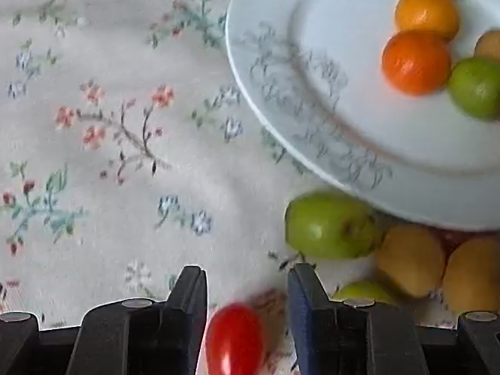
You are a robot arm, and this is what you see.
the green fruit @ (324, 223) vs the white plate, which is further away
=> The white plate.
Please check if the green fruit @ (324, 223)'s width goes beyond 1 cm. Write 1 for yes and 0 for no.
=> 1
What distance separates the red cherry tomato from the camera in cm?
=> 18.1 cm.
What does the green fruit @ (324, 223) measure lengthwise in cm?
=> 3.5 cm.
